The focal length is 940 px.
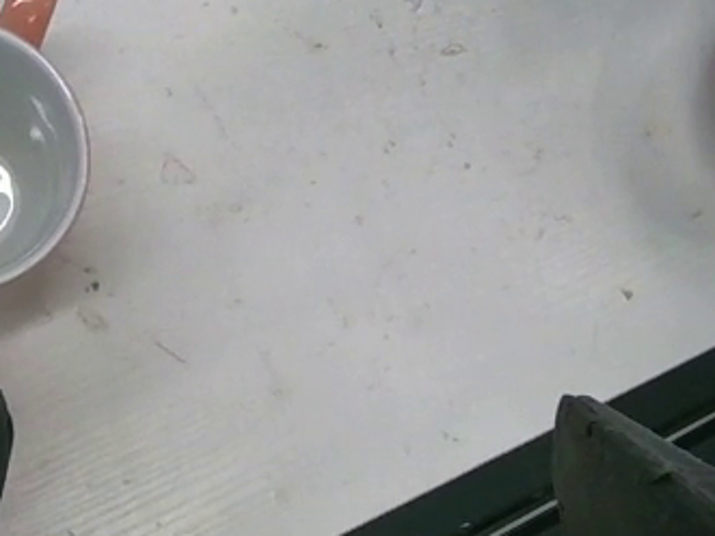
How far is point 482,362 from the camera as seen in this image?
1.221 ft

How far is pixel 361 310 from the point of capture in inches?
13.95

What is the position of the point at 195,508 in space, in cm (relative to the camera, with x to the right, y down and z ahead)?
(-5.8, 8.6, 32.7)

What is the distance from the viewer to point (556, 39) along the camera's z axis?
39.3cm

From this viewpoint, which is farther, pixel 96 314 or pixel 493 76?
pixel 493 76

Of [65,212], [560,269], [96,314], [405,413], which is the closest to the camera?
[65,212]

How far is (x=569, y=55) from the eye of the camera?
395 millimetres

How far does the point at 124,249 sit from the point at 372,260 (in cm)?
9.3

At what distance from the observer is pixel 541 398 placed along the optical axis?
1.251 ft

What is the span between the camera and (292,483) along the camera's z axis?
34.1cm

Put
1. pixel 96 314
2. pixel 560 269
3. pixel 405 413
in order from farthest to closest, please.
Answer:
pixel 560 269
pixel 405 413
pixel 96 314

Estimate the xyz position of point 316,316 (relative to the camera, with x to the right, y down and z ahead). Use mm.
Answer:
(-15, 18, 347)

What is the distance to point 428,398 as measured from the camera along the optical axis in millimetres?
363

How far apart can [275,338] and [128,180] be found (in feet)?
0.253

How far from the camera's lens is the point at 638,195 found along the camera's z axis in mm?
404

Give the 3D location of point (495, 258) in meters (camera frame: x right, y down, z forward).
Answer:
(0.055, -0.004, 0.377)

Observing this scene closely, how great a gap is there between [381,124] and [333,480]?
13.6cm

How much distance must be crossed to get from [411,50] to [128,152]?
0.387 feet

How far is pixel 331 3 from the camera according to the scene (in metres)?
0.357

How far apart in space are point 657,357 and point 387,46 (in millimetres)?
174

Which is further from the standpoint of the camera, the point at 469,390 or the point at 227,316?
the point at 469,390

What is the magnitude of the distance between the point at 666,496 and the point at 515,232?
283mm

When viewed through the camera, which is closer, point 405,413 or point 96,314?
point 96,314
